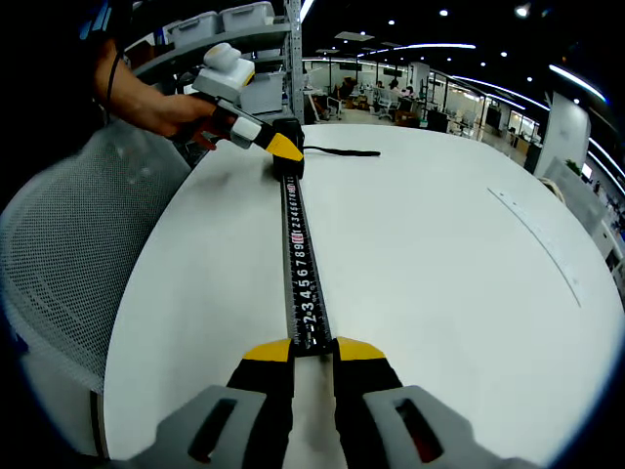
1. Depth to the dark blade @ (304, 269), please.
15.9 cm
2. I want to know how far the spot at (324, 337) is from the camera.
11.6 cm
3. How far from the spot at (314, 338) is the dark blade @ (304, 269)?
5.8 cm
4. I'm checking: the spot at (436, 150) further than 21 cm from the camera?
yes
